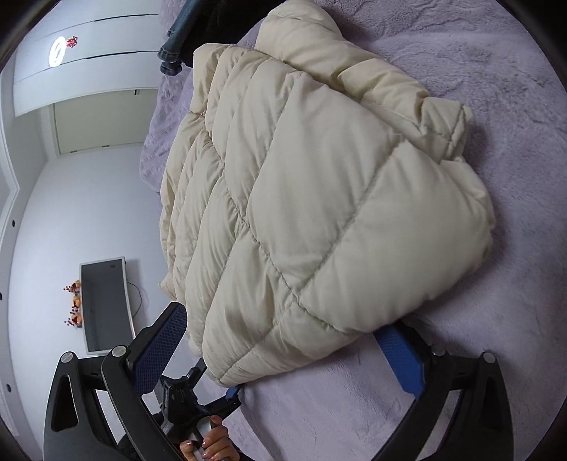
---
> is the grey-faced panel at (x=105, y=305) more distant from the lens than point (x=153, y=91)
No
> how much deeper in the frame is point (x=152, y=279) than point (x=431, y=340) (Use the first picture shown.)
1.498 m
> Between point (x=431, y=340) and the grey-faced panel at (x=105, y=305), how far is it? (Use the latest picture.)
1.815 m
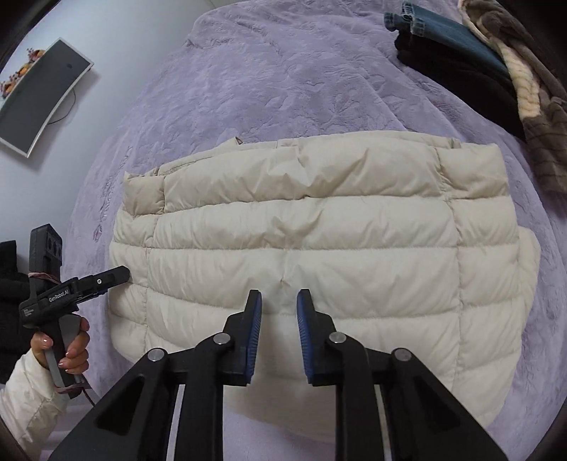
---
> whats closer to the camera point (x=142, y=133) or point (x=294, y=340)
Point (x=294, y=340)
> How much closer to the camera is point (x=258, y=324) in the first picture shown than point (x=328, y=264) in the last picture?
0.030 m
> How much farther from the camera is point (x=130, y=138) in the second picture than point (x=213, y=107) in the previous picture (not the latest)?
0.316 m
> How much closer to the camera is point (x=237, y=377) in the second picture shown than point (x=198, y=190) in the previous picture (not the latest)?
0.083 m
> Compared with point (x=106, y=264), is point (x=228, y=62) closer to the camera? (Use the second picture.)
No
